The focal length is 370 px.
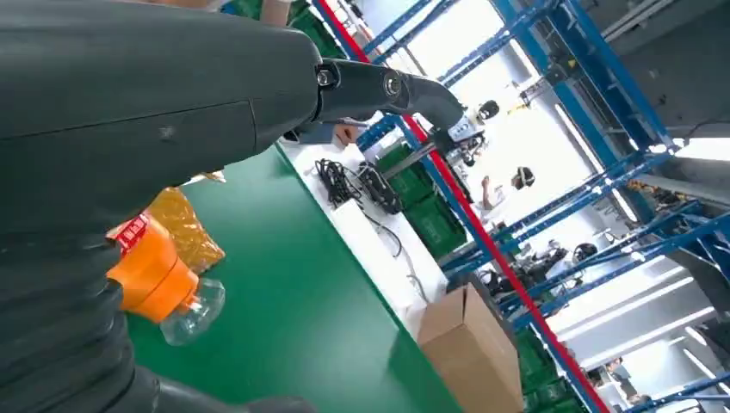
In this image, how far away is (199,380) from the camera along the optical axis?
1.125ft

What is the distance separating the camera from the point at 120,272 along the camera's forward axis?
0.925ft
